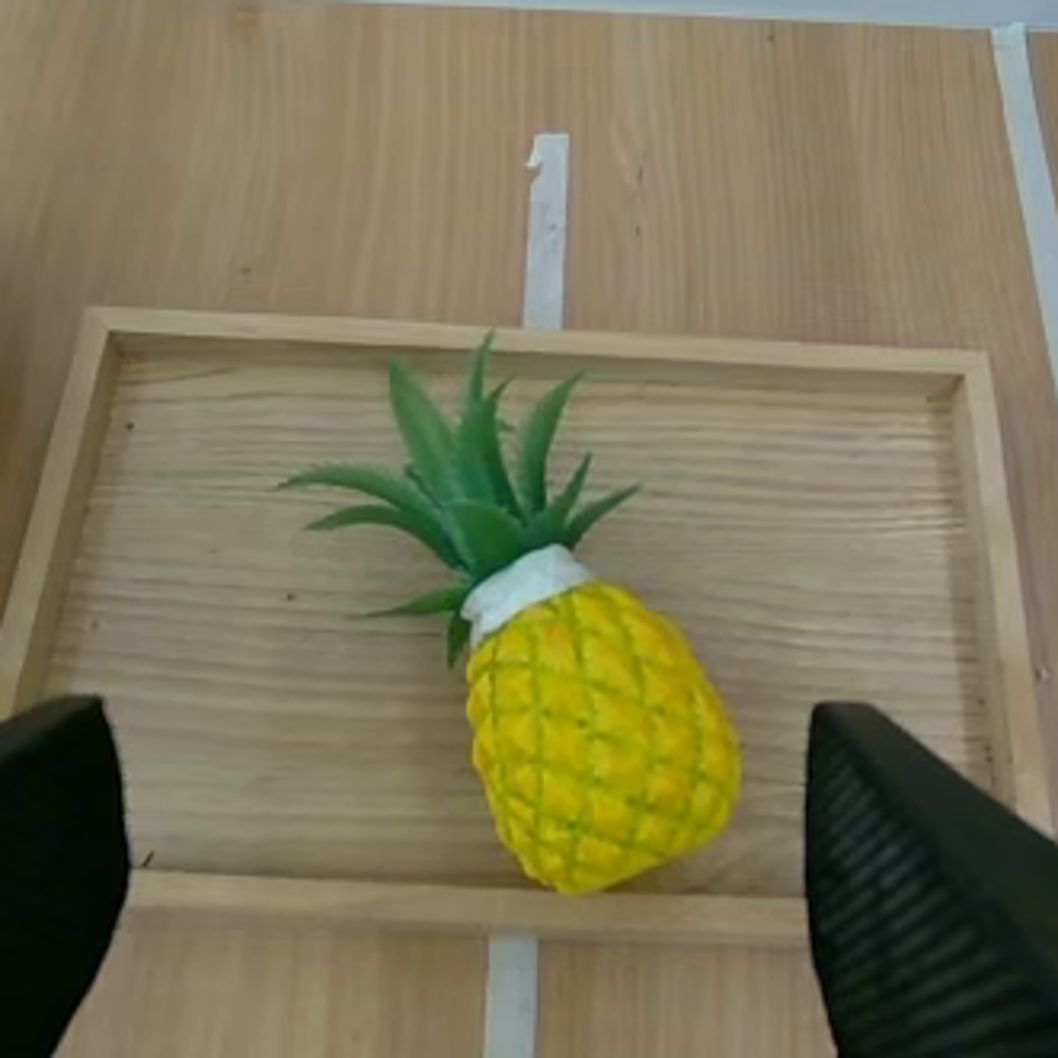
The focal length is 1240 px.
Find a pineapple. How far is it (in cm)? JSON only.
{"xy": [605, 743], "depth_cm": 26.4}
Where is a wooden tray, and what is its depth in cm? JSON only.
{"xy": [819, 525], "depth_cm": 35.2}
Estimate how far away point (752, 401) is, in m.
0.369
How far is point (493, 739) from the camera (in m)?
0.275
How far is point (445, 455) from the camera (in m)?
0.303
